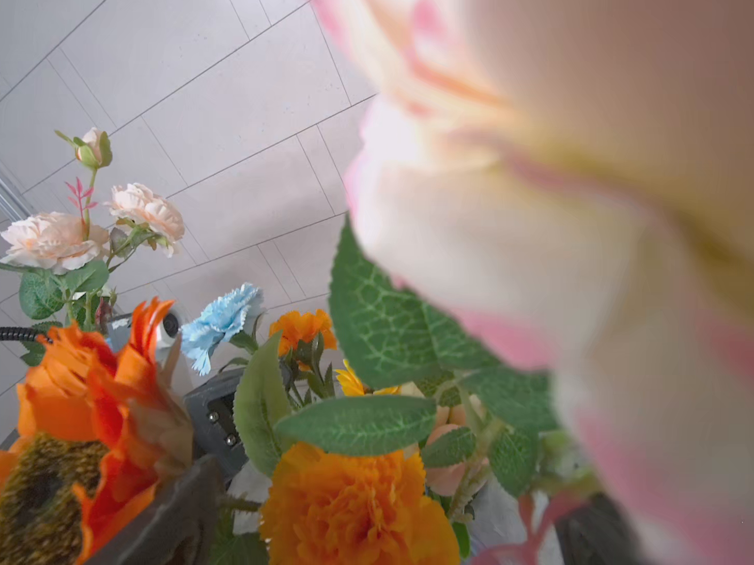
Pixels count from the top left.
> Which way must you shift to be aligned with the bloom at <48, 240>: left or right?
Left
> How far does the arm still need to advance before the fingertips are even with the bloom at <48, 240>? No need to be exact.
216 mm
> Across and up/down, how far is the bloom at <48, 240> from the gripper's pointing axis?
Left 297 mm, down 27 mm
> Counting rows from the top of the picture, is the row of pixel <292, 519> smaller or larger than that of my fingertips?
Larger
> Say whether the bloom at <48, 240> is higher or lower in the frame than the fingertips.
Higher
